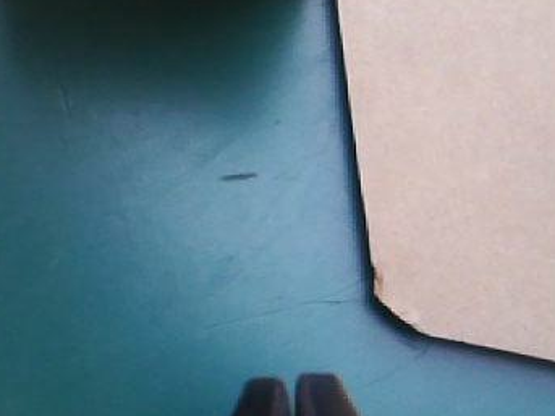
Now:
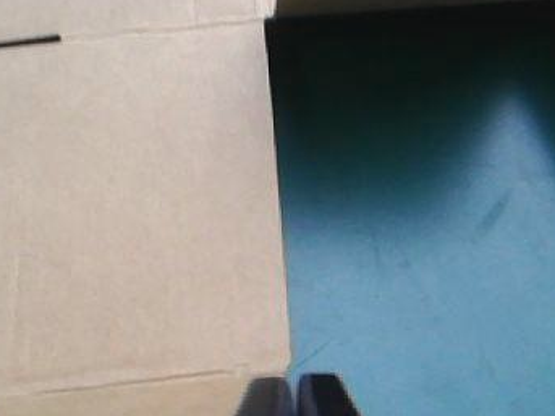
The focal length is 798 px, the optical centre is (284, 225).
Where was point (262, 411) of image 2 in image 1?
on the gripper
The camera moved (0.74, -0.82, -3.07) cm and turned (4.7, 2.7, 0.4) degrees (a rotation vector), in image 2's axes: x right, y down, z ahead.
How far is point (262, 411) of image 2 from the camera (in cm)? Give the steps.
Match in image 1: it moves with the camera, so can't triangulate
Estimated depth ≈ 10.3 cm
